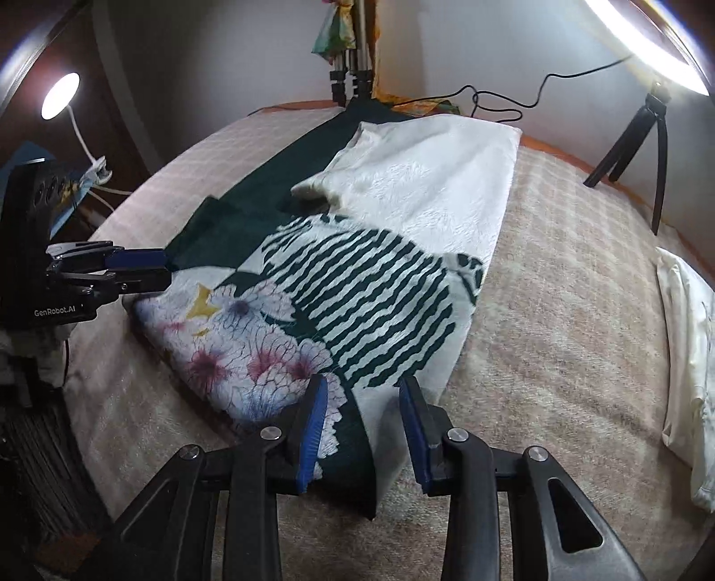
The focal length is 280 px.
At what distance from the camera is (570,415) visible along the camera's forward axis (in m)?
0.111

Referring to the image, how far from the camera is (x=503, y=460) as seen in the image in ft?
0.221

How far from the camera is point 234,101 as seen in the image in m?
0.588

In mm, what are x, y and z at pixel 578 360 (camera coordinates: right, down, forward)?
(132, 31, 126)

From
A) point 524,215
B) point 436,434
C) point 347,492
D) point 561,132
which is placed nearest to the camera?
point 436,434

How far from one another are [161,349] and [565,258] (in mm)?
287

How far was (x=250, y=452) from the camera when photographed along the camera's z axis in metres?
0.066

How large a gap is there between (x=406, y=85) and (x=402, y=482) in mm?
532

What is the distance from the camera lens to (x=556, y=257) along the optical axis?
168 mm

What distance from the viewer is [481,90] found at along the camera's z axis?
0.967 feet

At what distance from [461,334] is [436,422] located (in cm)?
5.5

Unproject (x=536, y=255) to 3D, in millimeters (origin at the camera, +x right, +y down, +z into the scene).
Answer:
(129, -39, 169)

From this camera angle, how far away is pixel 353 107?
338mm

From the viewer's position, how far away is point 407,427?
0.305 ft

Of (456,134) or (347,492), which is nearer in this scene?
(347,492)

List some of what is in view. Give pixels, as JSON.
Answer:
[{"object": "folded cream cloth", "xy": [688, 358]}, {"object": "lamp", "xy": [61, 96]}]

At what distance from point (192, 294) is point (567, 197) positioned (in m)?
0.346

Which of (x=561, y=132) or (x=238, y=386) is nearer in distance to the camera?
(x=238, y=386)
